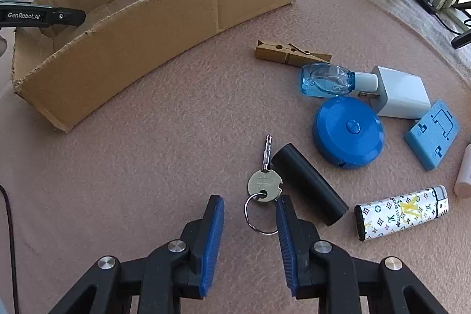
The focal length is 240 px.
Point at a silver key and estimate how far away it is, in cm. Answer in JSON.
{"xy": [264, 181], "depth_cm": 13.6}
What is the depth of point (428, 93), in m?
0.17
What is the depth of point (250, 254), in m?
0.12
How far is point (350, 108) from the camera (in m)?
0.14
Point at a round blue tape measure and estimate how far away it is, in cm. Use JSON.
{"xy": [348, 133], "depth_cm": 13.8}
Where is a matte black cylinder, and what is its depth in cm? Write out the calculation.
Location: (309, 183)
Edges: (300, 193), (320, 174)
Span in the image = sqrt((320 - 300)^2 + (193 - 174)^2) = 28 px
Actual span ≈ 1.5 cm
Depth = focal length * actual span / span in the image = 240 * 1.5 / 28 = 12.9 cm
